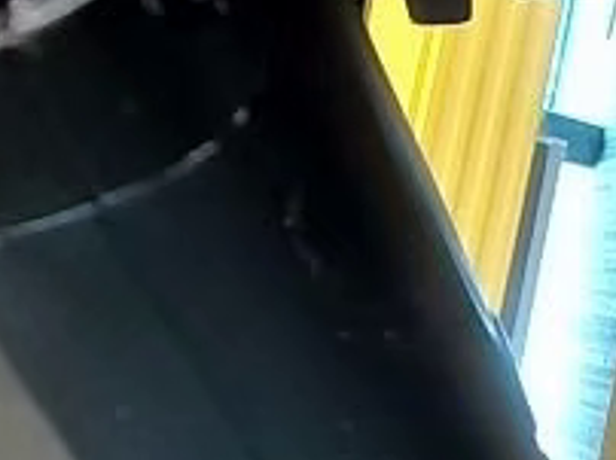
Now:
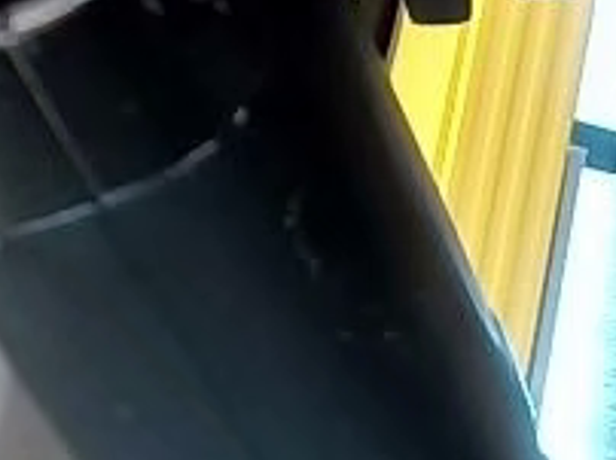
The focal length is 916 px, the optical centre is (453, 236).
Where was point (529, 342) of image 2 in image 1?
hidden
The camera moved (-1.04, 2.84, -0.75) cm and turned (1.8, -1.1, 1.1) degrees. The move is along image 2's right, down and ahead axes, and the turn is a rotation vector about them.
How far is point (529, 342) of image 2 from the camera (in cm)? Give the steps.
In image 1: hidden, so can't triangulate
Depth ≈ 34.4 cm
